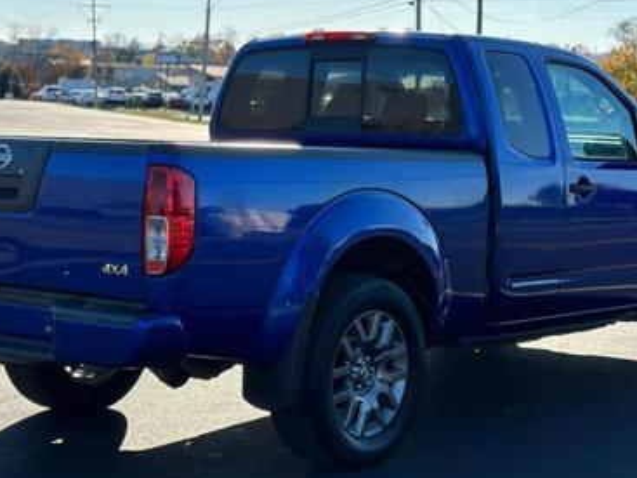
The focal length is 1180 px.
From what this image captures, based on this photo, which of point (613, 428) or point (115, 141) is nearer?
point (115, 141)

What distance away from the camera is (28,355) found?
474 centimetres

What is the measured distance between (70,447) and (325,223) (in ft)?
5.76

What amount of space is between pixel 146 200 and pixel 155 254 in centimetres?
21

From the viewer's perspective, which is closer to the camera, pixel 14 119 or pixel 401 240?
pixel 401 240

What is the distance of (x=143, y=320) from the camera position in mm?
4513

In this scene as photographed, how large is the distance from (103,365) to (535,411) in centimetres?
289

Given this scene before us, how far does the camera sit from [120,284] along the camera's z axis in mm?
4612

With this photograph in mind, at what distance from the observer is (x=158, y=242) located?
4.53m

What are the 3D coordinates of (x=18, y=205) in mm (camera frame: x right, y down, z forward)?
(-1241, -136, 4864)

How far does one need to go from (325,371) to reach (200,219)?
0.99 metres

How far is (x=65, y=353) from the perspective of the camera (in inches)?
182

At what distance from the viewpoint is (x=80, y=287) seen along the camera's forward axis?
473 centimetres

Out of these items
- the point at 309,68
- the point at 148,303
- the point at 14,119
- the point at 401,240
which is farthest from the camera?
the point at 14,119

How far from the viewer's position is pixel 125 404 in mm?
6561

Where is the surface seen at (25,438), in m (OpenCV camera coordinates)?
(-1.45, 0.99, 5.83)

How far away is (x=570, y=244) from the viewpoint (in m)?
6.52

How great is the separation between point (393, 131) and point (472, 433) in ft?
5.40

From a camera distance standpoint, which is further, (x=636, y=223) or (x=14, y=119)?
(x=14, y=119)

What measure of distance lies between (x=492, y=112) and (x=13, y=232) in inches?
101

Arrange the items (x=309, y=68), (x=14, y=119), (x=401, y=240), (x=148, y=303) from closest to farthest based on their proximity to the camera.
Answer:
(x=148, y=303) < (x=401, y=240) < (x=309, y=68) < (x=14, y=119)

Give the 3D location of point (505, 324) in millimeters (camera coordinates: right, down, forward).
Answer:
(994, 451, 6284)

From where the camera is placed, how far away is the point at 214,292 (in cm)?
468
